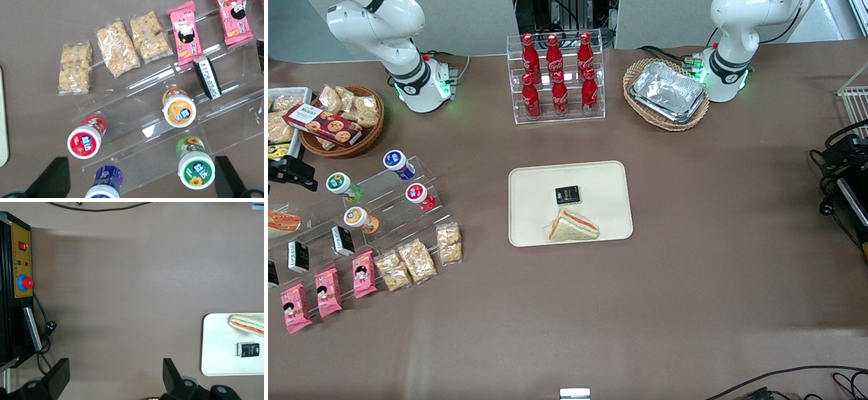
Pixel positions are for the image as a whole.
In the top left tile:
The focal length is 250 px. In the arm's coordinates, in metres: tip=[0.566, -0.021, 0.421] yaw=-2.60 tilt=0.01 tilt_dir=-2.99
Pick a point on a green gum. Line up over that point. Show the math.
Green gum: at (195, 166)
Where the gripper would land: (155, 72)
Gap right in the image: about 0.060 m
Gap up in the image: about -0.114 m
Image right, in the arm's axes = (cos(yaw), sin(yaw)) = (cos(-2.60), sin(-2.60)) = (-0.857, -0.516)
Image up, in the arm's axes = (-sin(yaw), cos(yaw)) = (0.516, -0.857)
Move = gap right * image right + gap up * image up = 0.060 * (-0.857, -0.516) + (-0.114) * (0.516, -0.857) = (-0.110, 0.067) m
Goal = tip + move = (0.566, -0.021) + (-0.110, 0.067) = (0.456, 0.046) m
Distance to move = sqrt((-0.110)^2 + 0.067^2) = 0.129 m
Lined up before moving (within 0.02 m)? 0.129 >= 0.02, so no
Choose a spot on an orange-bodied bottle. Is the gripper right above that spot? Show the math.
Orange-bodied bottle: at (179, 106)
Where the gripper would land: (155, 72)
Gap right in the image: about 0.041 m
Gap up in the image: about -0.038 m
Image right, in the arm's axes = (cos(yaw), sin(yaw)) = (cos(-2.60), sin(-2.60)) = (-0.857, -0.516)
Image up, in the arm's axes = (-sin(yaw), cos(yaw)) = (0.516, -0.857)
Move = gap right * image right + gap up * image up = 0.041 * (-0.857, -0.516) + (-0.038) * (0.516, -0.857) = (-0.055, 0.011) m
Goal = tip + move = (0.566, -0.021) + (-0.055, 0.011) = (0.511, -0.010) m
Distance to move = sqrt((-0.055)^2 + 0.011^2) = 0.056 m
Lined up (within 0.02 m)? 0.056 >= 0.02, so no
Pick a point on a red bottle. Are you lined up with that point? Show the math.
Red bottle: at (86, 139)
Where the gripper would land: (155, 72)
Gap right in the image: about -0.117 m
Gap up in the image: about -0.092 m
Image right, in the arm's axes = (cos(yaw), sin(yaw)) = (cos(-2.60), sin(-2.60)) = (-0.857, -0.516)
Image up, in the arm's axes = (-sin(yaw), cos(yaw)) = (0.516, -0.857)
Move = gap right * image right + gap up * image up = -0.117 * (-0.857, -0.516) + (-0.092) * (0.516, -0.857) = (0.053, 0.139) m
Goal = tip + move = (0.566, -0.021) + (0.053, 0.139) = (0.619, 0.118) m
Distance to move = sqrt(0.053^2 + 0.139^2) = 0.149 m
Lined up (within 0.02 m)? 0.149 >= 0.02, so no
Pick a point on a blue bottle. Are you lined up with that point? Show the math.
Blue bottle: at (102, 193)
Where the gripper would land: (155, 72)
Gap right in the image: about -0.079 m
Gap up in the image: about -0.153 m
Image right, in the arm's axes = (cos(yaw), sin(yaw)) = (cos(-2.60), sin(-2.60)) = (-0.857, -0.516)
Image up, in the arm's axes = (-sin(yaw), cos(yaw)) = (0.516, -0.857)
Move = gap right * image right + gap up * image up = -0.079 * (-0.857, -0.516) + (-0.153) * (0.516, -0.857) = (-0.011, 0.172) m
Goal = tip + move = (0.566, -0.021) + (-0.011, 0.172) = (0.555, 0.151) m
Distance to move = sqrt((-0.011)^2 + 0.172^2) = 0.172 m
Lined up (within 0.02 m)? 0.172 >= 0.02, so no
